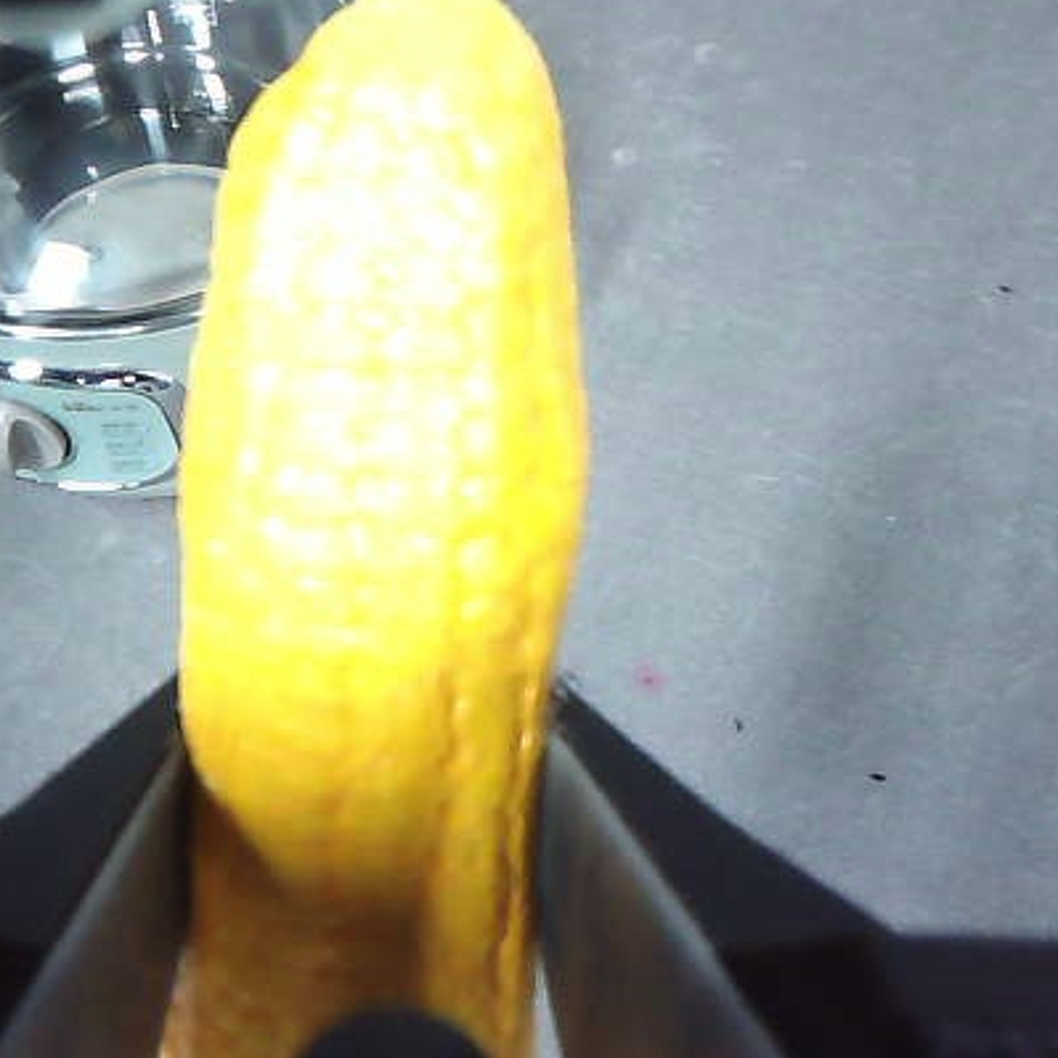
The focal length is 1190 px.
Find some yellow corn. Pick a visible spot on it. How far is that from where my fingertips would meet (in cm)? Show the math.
Where the fingertips would meet: at (375, 701), depth: about 13.4 cm
Yellow corn: at (380, 502), depth: about 9.5 cm
Ahead = object depth - fingertip depth = 9.5 - 13.4 = -3.9 cm
Right of the fingertips: about 0.0 cm
Down from the fingertips: about -2.3 cm
Distance = sqrt(ahead^2 + right^2 + down^2) = sqrt((-3.9)^2 + 0.0^2 + (-2.3)^2) = 4.5 cm
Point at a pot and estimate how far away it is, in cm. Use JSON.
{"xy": [11, 412], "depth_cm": 41.0}
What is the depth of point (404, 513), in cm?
9.5
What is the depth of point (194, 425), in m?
0.101
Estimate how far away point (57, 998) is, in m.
0.080
